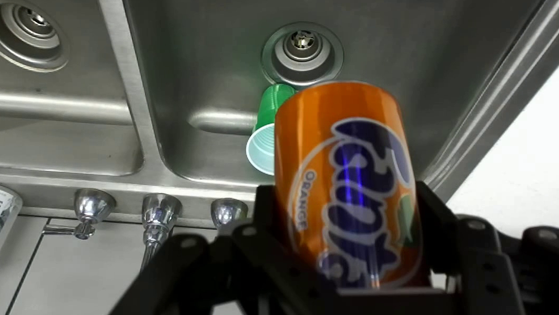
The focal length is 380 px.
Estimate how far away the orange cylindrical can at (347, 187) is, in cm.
13.9
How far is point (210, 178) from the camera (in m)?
0.561
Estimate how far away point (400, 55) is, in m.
0.508
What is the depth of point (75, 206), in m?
0.568
